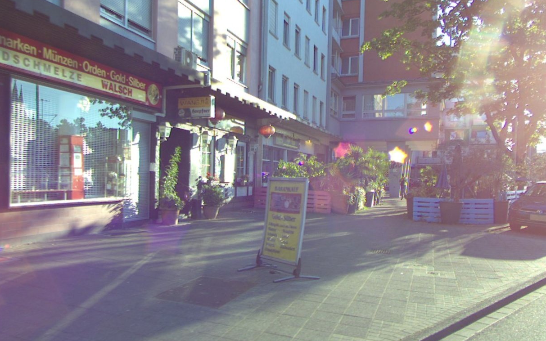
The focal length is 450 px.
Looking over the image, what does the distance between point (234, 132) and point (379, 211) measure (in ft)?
21.3

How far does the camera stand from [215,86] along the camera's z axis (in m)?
11.8

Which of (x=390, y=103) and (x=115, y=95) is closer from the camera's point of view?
(x=115, y=95)

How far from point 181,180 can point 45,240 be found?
18.2ft

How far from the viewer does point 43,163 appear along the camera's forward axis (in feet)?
28.5

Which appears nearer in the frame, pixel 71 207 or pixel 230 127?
pixel 71 207

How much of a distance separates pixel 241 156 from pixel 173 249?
9.22 m

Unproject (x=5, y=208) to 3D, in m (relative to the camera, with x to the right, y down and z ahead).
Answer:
(-4.58, 0.62, 7.16)

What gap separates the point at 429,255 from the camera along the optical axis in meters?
8.89

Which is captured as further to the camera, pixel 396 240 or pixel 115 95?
pixel 396 240

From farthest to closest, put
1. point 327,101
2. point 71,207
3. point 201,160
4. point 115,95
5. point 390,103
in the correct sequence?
point 390,103 > point 327,101 > point 201,160 > point 115,95 > point 71,207

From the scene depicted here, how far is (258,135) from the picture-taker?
60.9 ft

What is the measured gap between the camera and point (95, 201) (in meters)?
9.31

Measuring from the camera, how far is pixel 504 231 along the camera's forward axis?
1260 cm

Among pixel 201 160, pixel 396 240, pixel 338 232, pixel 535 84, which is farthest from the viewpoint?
pixel 535 84

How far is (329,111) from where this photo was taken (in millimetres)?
30514

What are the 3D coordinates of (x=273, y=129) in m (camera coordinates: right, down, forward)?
(-0.04, -1.53, 17.37)

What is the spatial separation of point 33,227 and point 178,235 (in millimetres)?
2922

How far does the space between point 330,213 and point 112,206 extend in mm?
8783

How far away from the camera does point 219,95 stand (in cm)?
1339

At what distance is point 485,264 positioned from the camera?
804 centimetres

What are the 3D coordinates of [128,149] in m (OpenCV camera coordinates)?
(-3.46, -0.48, 10.37)

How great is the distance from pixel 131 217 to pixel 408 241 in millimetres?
6555
